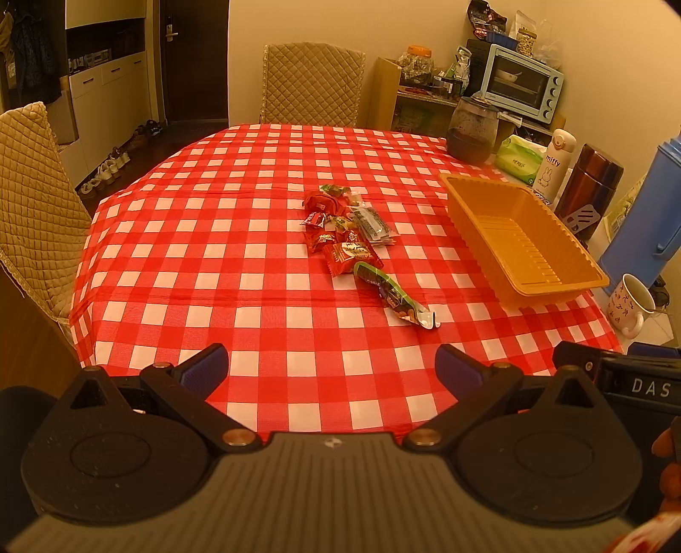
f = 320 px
Question: How far would I have to move to get from the empty orange tray @ (522, 242) to the point at (153, 65) in a straight line?
Options: 333.1 centimetres | 228.9 centimetres | 484.7 centimetres
Answer: 333.1 centimetres

Question: what depth is the empty orange tray @ (522, 242) at
Options: 26.7 centimetres | 49.3 centimetres
Answer: 49.3 centimetres

Question: Estimate depth: the long green packet @ (391, 296).
Options: 18.1 centimetres | 34.3 centimetres
Answer: 34.3 centimetres

Question: how far between the long green packet @ (391, 296) and the point at (167, 227)
Options: 10.6 centimetres | 15.6 centimetres | 22.8 centimetres | 33.5 centimetres
Answer: 33.5 centimetres

